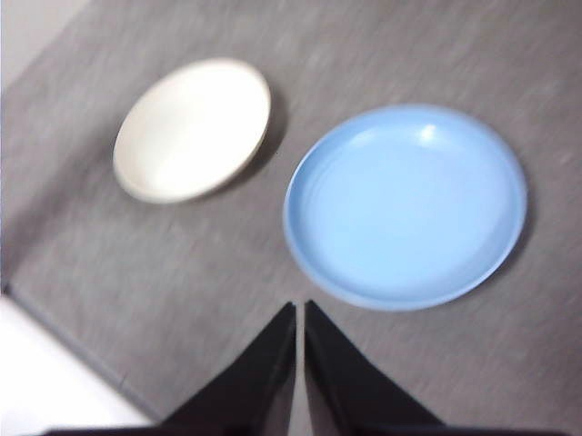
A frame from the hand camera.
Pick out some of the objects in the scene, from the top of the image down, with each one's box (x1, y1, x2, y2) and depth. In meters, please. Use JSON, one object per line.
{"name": "white bowl", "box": [113, 58, 270, 203], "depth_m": 0.500}
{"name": "blue plate", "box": [284, 105, 527, 310], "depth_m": 0.368}

